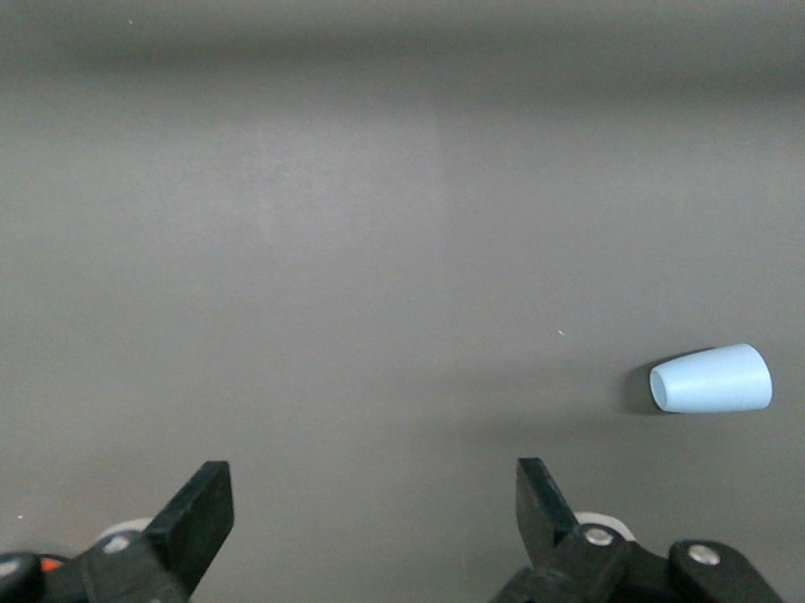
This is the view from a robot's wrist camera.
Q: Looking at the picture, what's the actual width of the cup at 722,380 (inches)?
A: 2.8 in or so.
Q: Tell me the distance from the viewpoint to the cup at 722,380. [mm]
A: Its depth is about 547 mm.
